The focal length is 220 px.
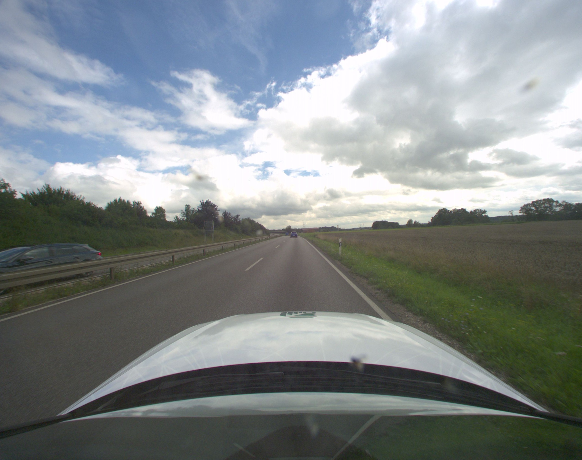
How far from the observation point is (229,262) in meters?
11.5

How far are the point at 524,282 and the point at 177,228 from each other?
6041 cm

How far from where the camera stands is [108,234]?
3011cm

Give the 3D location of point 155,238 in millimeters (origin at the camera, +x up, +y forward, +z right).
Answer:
(-1696, 37974, -24441)

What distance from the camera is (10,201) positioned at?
22.4 metres

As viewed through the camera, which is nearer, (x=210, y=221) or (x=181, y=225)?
(x=210, y=221)

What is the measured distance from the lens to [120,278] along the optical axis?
26.1ft

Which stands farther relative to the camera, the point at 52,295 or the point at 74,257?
the point at 74,257

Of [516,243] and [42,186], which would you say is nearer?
[516,243]

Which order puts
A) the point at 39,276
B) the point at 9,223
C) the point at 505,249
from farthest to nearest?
the point at 9,223, the point at 505,249, the point at 39,276

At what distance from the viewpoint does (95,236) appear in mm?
28376

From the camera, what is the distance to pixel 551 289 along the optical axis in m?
4.79

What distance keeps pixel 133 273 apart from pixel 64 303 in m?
3.65

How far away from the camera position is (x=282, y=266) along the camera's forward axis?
949 cm

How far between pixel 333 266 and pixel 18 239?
30.4 m

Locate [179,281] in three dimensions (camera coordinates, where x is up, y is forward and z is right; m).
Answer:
(-1.69, 7.04, -3.73)

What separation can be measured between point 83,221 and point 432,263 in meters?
41.1

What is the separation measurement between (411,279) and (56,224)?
38.2 metres

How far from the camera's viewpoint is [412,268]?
9.32 m

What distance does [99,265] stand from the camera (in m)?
7.33

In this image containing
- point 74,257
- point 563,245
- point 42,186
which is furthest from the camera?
point 42,186

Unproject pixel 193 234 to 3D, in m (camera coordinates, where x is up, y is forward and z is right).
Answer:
(-1.33, 51.16, -23.91)

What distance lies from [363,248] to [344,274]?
1091cm
